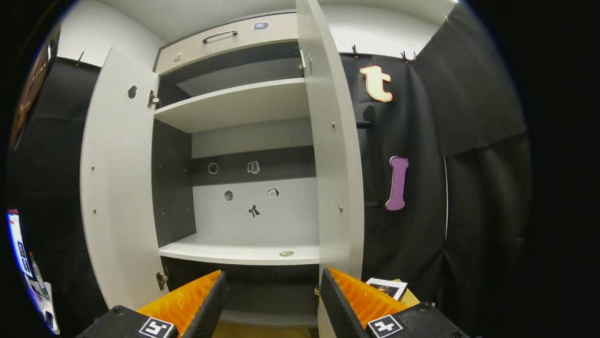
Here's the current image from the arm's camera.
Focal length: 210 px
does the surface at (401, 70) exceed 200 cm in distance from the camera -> No
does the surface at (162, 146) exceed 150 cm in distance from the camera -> No
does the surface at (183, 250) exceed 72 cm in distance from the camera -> No
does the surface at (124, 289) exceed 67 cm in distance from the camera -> No
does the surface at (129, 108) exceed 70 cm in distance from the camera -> No
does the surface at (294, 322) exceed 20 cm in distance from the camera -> Yes
